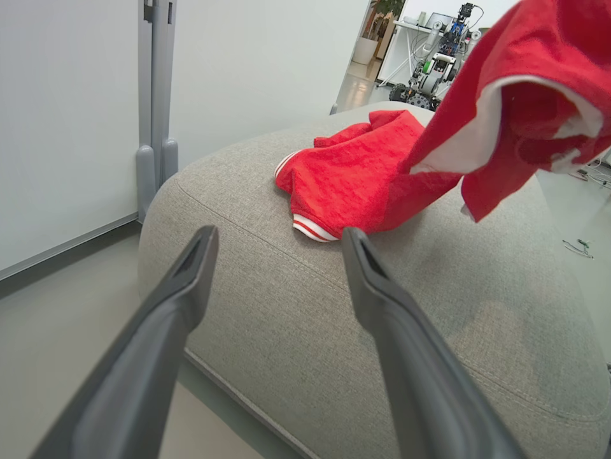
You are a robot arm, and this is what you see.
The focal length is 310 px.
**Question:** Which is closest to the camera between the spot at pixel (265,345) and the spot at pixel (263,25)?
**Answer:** the spot at pixel (265,345)

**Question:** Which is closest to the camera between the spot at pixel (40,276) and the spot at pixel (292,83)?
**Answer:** the spot at pixel (40,276)

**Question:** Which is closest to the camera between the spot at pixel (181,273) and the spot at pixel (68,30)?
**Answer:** the spot at pixel (181,273)

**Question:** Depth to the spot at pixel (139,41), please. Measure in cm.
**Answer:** 48.8cm

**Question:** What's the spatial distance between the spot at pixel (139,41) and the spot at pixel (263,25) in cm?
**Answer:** 35.4cm

